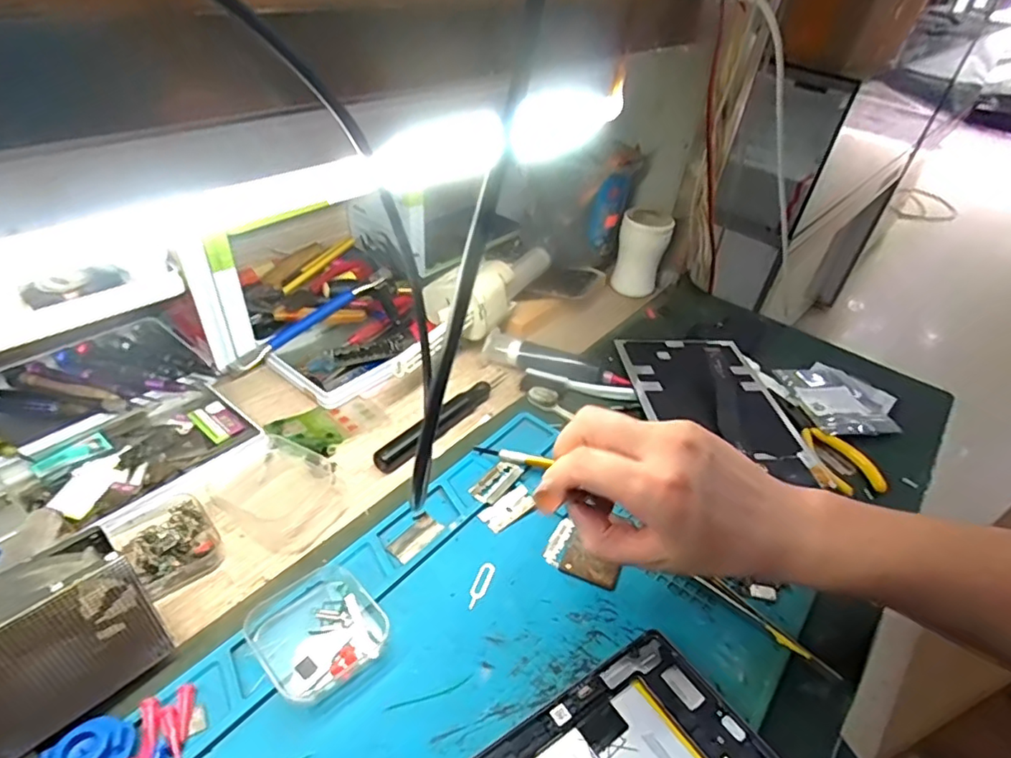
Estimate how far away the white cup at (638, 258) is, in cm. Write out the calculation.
Edges: (651, 209), (627, 297)
Actual size ≈ 10.1 cm
Size in the image = sqrt((651 - 627)^2 + (297 - 209)^2) = 91 px
Focal length ≈ 570 px
Depth = focal length * actual size / size in the image = 570 * 10.1 / 91 = 63.3 cm
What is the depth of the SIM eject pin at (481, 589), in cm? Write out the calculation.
Edges: (490, 562), (469, 609)
Actual size ≈ 3.2 cm
Size in the image = sqrt((490 - 469)^2 + (609 - 562)^2) = 51 px
Depth = focal length * actual size / size in the image = 570 * 3.2 / 51 = 35.8 cm
